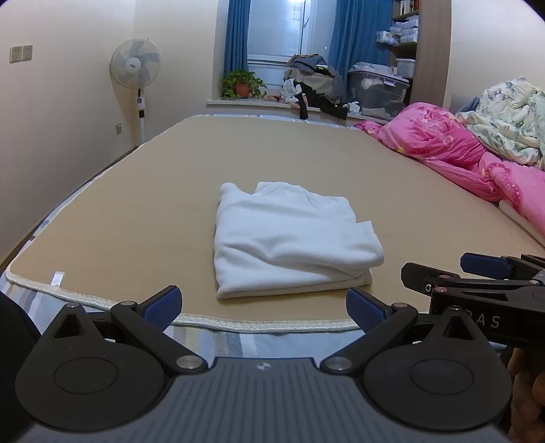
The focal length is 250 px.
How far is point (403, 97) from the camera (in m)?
1.978
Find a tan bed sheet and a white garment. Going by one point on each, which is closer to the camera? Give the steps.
Tan bed sheet: at (137, 232), depth ≈ 42.9 cm
White garment: at (282, 239), depth ≈ 36.8 cm
Comparison: 36.8 < 42.9
Answer: white garment
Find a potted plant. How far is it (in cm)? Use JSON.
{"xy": [241, 83], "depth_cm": 227.3}
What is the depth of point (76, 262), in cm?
33.9
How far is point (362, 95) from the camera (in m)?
2.076
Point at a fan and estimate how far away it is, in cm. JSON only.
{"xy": [135, 63], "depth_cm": 151.6}
